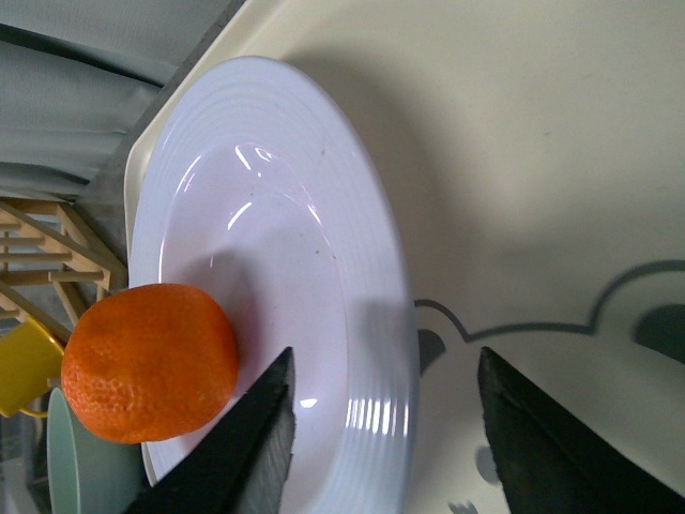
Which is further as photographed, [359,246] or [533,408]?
[359,246]

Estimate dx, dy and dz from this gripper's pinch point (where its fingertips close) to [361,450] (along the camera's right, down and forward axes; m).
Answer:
(-0.002, 0.035, 0.030)

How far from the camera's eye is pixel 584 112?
4.30 inches

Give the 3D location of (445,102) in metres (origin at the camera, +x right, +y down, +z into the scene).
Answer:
(0.034, -0.053, 0.141)

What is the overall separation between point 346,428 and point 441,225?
0.239 feet

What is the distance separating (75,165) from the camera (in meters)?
0.44

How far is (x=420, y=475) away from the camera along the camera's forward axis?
0.480ft

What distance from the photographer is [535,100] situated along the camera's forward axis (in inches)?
4.67

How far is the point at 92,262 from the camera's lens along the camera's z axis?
40.0 cm

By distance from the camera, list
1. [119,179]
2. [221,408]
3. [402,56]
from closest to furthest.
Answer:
[402,56]
[221,408]
[119,179]

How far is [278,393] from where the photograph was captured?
8.2cm

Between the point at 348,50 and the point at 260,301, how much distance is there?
123 mm

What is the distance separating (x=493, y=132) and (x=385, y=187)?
0.146 feet

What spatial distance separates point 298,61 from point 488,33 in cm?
9.9

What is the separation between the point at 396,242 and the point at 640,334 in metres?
0.06

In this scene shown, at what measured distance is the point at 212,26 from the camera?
26.3cm

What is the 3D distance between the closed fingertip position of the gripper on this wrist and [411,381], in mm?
19

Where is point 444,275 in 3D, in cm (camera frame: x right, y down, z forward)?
(3.3, 0.4, 14.0)

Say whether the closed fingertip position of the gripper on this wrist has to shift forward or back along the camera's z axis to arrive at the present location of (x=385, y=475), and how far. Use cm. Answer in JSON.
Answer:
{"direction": "forward", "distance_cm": 2.1}

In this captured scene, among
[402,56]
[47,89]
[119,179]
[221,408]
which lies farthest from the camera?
[119,179]

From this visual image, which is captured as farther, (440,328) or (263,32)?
(263,32)

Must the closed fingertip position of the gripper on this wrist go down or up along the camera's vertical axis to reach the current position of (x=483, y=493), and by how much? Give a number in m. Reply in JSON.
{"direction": "down", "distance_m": 0.048}

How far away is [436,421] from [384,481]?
29 mm

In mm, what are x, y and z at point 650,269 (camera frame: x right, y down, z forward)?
(71, 2, 98)

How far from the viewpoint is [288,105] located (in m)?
0.15

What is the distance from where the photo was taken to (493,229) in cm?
12.7

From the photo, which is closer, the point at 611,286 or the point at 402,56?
the point at 611,286
